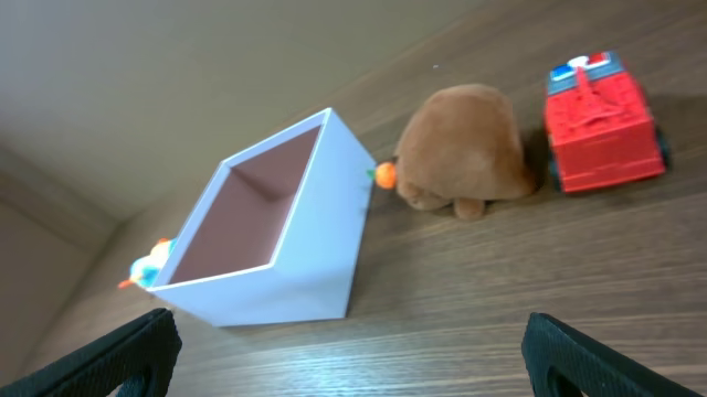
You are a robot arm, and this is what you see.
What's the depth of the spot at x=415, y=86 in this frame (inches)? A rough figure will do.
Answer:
19 inches
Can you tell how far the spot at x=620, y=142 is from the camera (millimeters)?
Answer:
198 millimeters
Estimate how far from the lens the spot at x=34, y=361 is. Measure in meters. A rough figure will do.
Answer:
0.69 meters
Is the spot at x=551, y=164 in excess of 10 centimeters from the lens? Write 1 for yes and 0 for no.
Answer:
1
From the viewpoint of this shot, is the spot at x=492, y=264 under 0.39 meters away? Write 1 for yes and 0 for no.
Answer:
1
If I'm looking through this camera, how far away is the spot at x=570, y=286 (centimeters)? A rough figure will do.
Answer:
22 centimeters
